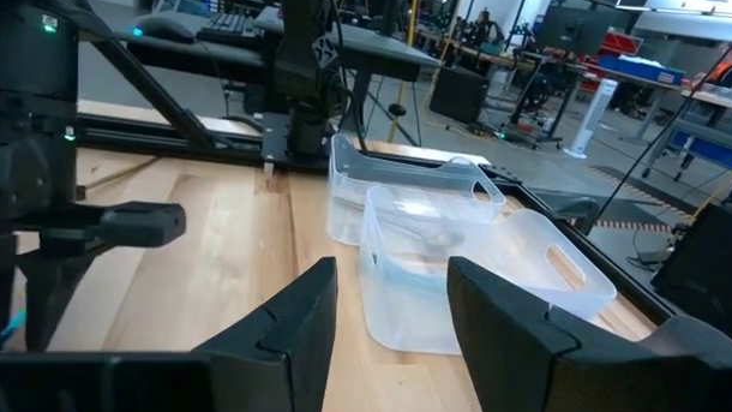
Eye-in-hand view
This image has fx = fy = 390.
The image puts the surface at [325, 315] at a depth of 85 mm.
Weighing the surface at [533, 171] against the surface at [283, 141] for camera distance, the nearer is the surface at [283, 141].
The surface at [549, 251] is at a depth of 397 mm.
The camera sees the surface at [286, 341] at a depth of 61 mm.
